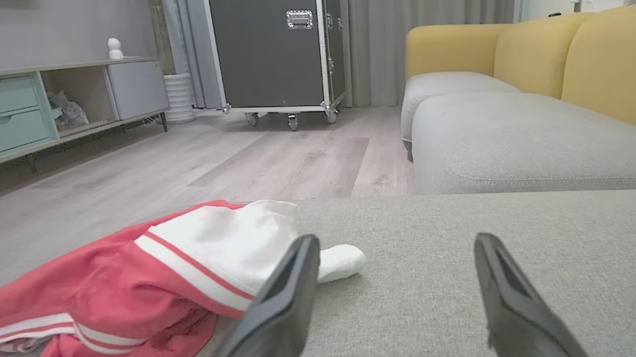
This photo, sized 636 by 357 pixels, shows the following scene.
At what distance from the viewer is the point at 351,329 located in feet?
0.850

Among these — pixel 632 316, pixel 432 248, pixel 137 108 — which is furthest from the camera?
pixel 137 108

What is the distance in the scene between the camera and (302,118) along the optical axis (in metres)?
3.204

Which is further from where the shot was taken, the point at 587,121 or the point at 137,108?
the point at 137,108

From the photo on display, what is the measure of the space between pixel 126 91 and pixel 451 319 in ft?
9.056

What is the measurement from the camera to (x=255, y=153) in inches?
90.80

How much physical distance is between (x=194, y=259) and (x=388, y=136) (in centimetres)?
234.7

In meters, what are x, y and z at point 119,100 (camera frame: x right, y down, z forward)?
(-1.144, -0.447, 2.604)

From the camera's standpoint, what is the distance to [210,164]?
2.167 metres

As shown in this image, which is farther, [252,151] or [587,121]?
[252,151]

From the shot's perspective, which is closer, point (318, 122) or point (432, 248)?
point (432, 248)

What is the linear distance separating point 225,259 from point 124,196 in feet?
5.628

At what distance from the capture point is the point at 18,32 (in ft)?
7.879

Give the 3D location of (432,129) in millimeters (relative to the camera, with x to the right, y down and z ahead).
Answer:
(325, -143, 1112)

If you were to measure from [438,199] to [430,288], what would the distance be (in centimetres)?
19.0

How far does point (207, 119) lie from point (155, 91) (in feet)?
1.848

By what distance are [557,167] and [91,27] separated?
3.070m

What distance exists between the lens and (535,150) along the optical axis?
710 mm

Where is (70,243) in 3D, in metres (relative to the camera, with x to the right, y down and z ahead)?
(-0.778, 0.211, 1.394)

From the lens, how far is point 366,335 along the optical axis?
0.251 metres

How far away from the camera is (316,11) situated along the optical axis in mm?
2578

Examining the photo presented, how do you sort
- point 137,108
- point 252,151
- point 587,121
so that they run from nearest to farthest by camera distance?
point 587,121 < point 252,151 < point 137,108

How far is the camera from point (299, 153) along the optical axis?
224.9cm
